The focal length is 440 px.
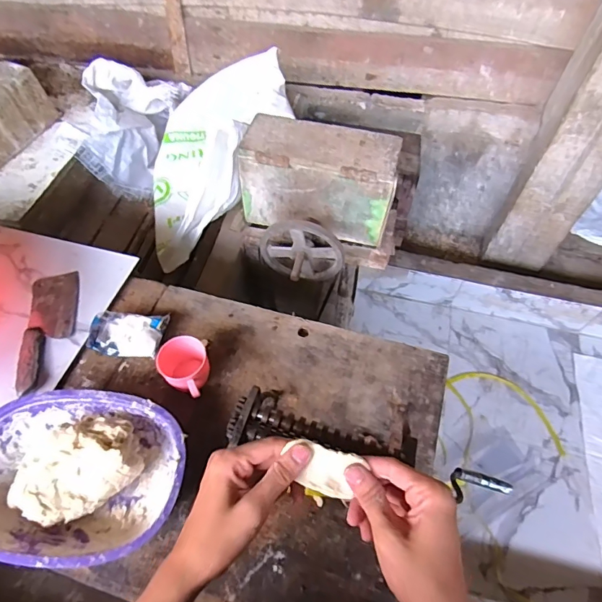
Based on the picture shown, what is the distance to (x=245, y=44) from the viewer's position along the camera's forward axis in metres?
1.60

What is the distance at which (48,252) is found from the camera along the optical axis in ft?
2.89

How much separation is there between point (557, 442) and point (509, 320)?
1.623 ft

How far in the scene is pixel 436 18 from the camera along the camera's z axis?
1434 millimetres

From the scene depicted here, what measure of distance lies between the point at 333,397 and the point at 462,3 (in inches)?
53.69

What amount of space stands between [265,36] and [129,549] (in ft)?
5.30

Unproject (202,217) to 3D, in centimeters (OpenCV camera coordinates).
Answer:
(-26.2, -22.1, 117.4)

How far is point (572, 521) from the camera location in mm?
1386

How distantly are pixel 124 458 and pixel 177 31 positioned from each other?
1.58 m

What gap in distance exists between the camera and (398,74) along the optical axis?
5.240 ft

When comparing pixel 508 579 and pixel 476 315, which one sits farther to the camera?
pixel 476 315

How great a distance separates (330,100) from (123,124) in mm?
749

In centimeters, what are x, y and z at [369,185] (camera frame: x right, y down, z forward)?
(14.9, -25.3, 96.4)

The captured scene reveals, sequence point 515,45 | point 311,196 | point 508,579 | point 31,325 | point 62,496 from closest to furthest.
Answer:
point 62,496 < point 31,325 < point 311,196 < point 508,579 < point 515,45

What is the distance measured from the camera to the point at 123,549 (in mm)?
536

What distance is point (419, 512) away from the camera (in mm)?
338

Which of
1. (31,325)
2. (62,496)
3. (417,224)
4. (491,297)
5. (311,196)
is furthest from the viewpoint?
(417,224)

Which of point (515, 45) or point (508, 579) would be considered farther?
point (515, 45)

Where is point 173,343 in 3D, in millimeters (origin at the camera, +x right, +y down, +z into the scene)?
(-202, 67, 702)

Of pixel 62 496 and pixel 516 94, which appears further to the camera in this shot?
pixel 516 94

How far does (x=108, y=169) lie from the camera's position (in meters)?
1.49

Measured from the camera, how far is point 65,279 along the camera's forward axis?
831 mm

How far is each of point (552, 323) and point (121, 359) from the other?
163.3 cm
